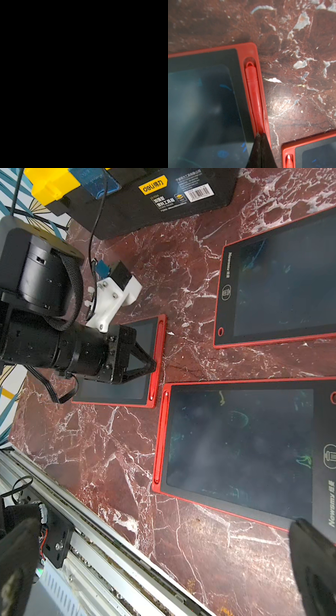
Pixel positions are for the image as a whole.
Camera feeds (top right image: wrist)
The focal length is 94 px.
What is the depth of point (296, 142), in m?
0.111
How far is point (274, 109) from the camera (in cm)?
9.5
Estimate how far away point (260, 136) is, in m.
0.089
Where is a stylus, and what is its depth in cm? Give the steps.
Position in the image: (253, 93)
Edges: (249, 61), (259, 133)
Size in pixels = sqrt((259 - 249)**2 + (133 - 61)**2) = 73 px
Real size ~ 6.5 cm
Distance from the camera = focal length * real size / size in pixels = 94 * 6.5 / 73 = 8.4 cm
